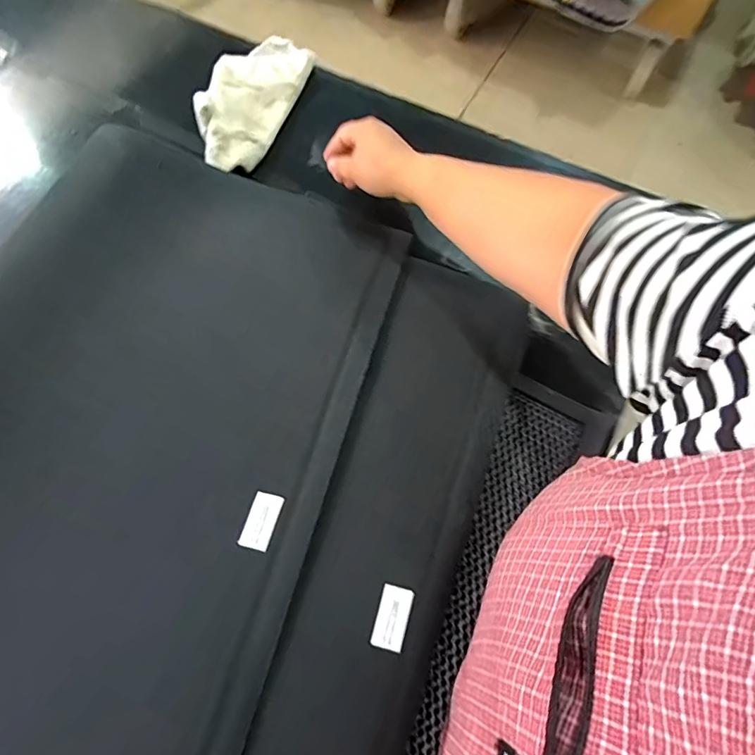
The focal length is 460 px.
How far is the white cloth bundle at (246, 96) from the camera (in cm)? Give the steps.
Edges: (279, 37), (207, 164)
Actual span ≈ 21.4 cm
Apparent span = sqrt((279 - 207)^2 + (164 - 37)^2) = 146 px
Depth = focal length * actual span / apparent span = 460 * 21.4 / 146 = 67.4 cm
